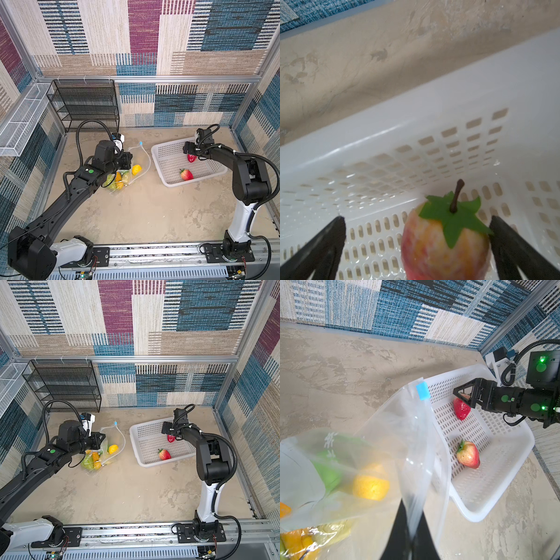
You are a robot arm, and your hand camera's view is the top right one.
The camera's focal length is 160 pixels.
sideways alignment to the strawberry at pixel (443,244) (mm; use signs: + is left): -15
